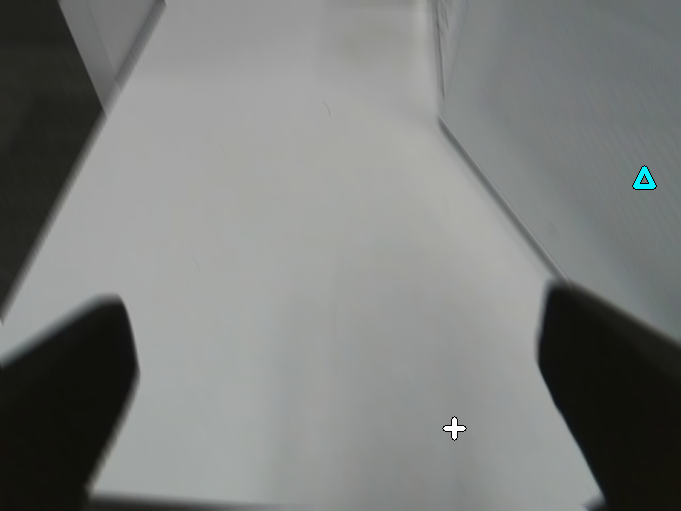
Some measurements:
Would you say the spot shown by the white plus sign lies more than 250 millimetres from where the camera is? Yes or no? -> Yes.
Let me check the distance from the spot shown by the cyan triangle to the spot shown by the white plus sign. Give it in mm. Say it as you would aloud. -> One hundred ninety-nine millimetres.
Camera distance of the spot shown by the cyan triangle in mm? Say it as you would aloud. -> Three hundred eighteen millimetres.
